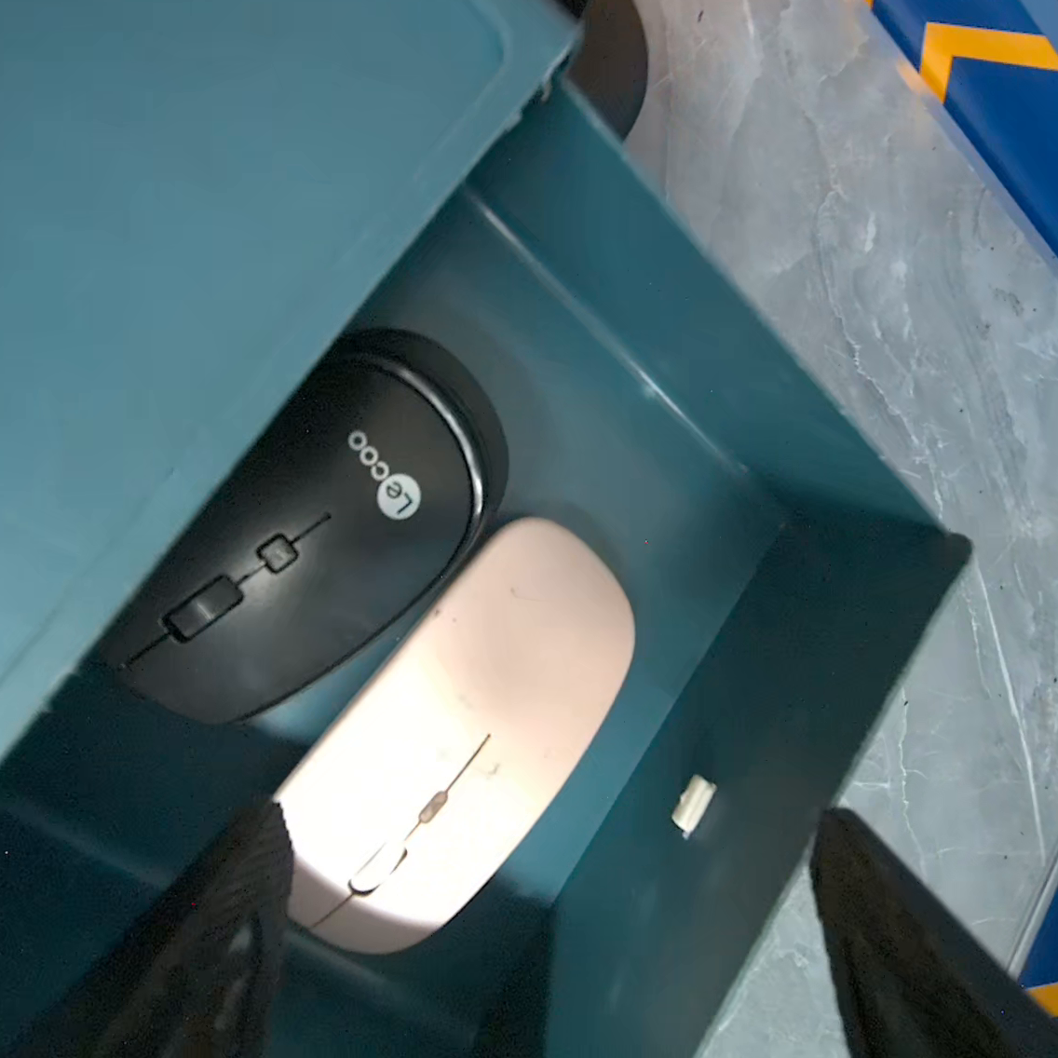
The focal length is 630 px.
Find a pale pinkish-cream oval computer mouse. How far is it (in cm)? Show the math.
Position in the image: (454, 747)
Opposite edges: (374, 677), (539, 815)
Apparent size = √((539 − 374)² + (815 − 677)²) = 215 px
True size ≈ 5.5 cm
Distance from the camera = focal length × true size ÷ apparent size = 630 × 5.5 ÷ 215 = 16.1 cm
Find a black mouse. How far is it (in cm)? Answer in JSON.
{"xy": [342, 522], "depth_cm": 13.6}
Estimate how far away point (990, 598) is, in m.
0.450
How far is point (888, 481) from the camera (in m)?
0.164
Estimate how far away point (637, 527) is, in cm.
20.1
